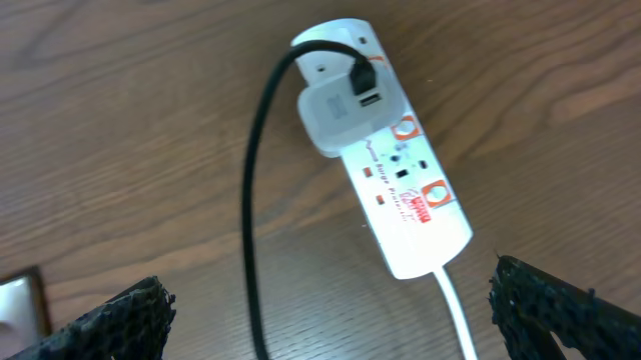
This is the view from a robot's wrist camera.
Does the surface at x=33, y=148 fall at a range of less than 20 cm from the camera? -> No
Does the surface at x=188, y=305 fall at a range of less than 16 cm from the camera? -> No
Does the surface at x=145, y=153 fall at a range of less than 70 cm from the camera? -> Yes
Does the surface at x=486, y=153 fall at a range of less than 10 cm from the camera? -> No
Does the surface at x=116, y=67 fall at a range of less than 10 cm from the camera? -> No
Does the surface at x=450, y=174 fall at a range of less than 46 cm from the camera? -> Yes
